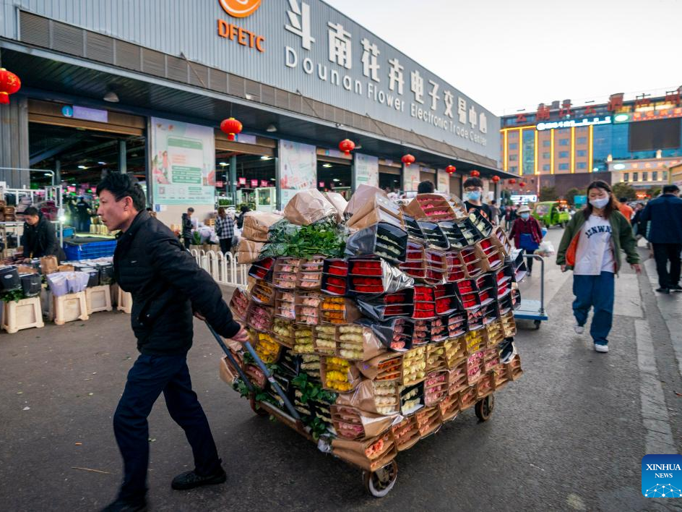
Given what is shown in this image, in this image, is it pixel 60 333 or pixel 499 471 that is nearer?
pixel 499 471

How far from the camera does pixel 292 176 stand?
17095mm

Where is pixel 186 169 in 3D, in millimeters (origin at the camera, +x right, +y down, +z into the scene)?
(-4859, -2718, 13257)

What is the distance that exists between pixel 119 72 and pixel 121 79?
408 mm

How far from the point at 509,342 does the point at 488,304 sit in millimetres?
754

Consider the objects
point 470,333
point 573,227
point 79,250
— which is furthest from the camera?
point 79,250

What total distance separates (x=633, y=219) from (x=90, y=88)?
755 inches

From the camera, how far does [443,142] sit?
82.0 feet

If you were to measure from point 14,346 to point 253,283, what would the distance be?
14.1 feet

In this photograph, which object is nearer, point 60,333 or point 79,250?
point 60,333

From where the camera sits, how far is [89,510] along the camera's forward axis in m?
2.43

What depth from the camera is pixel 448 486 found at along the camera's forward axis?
2669mm

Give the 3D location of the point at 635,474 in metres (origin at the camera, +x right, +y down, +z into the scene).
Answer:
(1.91, 1.42, 2.82)

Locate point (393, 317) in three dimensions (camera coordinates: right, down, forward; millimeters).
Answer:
(314, 367, 2564)

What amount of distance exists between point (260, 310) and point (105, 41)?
893 cm

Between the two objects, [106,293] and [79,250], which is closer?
[106,293]

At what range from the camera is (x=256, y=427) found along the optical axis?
11.2 ft

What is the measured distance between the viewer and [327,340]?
2637 millimetres

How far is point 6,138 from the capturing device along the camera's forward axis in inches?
379

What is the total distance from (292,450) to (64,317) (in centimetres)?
539

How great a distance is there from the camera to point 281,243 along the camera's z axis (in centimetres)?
307

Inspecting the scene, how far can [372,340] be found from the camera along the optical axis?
2.45 metres

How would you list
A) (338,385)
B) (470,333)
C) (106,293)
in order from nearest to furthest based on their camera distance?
(338,385)
(470,333)
(106,293)
